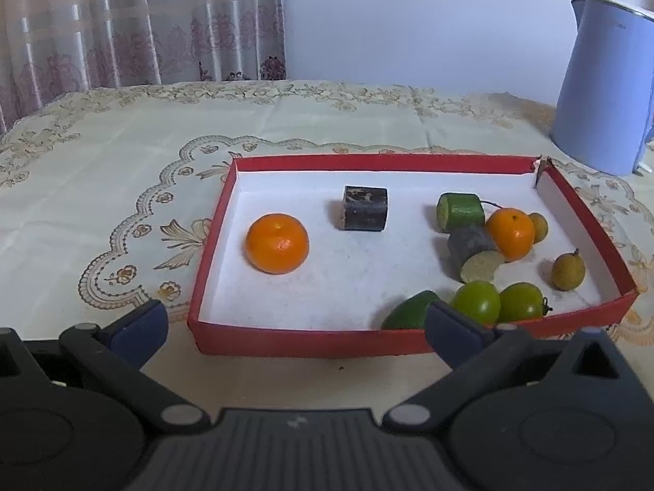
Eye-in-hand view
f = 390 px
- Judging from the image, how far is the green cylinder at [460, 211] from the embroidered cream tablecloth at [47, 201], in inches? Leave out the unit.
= 15.9
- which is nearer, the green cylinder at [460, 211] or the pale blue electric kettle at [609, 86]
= green cylinder
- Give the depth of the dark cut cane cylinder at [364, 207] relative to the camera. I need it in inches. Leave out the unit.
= 11.4
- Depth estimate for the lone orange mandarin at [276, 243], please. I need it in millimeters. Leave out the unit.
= 260
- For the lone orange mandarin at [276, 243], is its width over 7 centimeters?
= nope
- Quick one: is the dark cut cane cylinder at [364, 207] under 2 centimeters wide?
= nope
